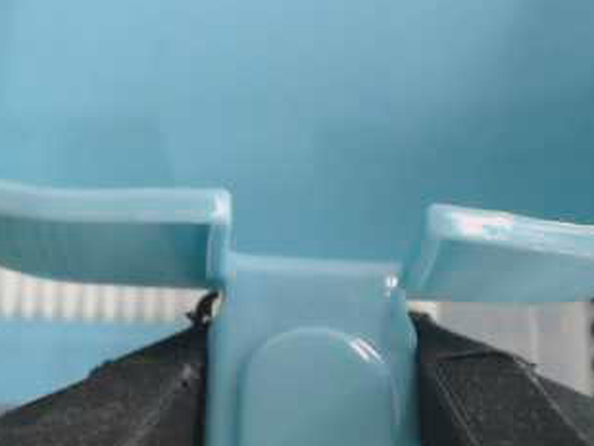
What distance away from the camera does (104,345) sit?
377mm

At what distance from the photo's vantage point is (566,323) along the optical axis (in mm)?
437

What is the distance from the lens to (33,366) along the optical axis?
0.372m

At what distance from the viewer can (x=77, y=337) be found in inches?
14.89
